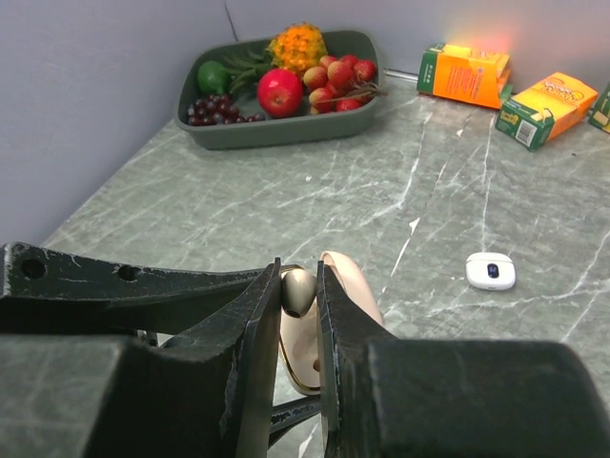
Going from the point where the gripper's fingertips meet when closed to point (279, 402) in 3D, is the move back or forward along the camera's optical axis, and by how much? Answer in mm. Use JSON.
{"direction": "forward", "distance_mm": 254}

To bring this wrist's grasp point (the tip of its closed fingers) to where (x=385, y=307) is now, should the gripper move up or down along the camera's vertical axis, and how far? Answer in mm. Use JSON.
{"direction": "down", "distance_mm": 78}

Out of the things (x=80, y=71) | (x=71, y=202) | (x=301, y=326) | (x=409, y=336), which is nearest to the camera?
(x=301, y=326)

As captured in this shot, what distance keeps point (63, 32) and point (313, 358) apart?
24.98 inches

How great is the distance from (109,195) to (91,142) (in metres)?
0.098

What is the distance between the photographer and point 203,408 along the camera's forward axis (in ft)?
0.175

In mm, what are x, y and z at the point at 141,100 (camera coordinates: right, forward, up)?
(-318, 695, 235)

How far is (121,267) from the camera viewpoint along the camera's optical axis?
15.1cm

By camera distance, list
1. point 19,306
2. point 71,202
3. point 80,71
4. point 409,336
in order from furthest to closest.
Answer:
point 71,202 → point 80,71 → point 409,336 → point 19,306

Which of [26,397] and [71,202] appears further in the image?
[71,202]

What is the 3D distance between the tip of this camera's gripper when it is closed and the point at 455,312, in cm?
34.1

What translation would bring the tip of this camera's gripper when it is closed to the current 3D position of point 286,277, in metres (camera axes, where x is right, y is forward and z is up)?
(-0.004, -0.007, -0.001)

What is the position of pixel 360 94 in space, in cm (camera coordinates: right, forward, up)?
(7.6, 58.7, 20.7)

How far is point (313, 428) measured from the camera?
385 millimetres

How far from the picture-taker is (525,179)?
52.6 centimetres

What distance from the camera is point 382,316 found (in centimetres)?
44.2

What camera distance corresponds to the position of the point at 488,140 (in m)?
0.577

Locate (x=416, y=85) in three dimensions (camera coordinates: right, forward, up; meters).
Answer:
(0.182, 0.649, 0.246)

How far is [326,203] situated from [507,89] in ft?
1.172

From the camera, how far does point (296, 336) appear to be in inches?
6.12

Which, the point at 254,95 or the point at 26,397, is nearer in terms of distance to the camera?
the point at 26,397

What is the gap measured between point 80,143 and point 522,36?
2.417 ft

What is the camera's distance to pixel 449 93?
62.6 cm

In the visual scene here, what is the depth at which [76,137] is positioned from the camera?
612 mm

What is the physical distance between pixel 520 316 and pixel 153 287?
1.343ft

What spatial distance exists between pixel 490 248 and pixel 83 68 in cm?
65.9

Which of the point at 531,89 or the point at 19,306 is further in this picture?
the point at 531,89
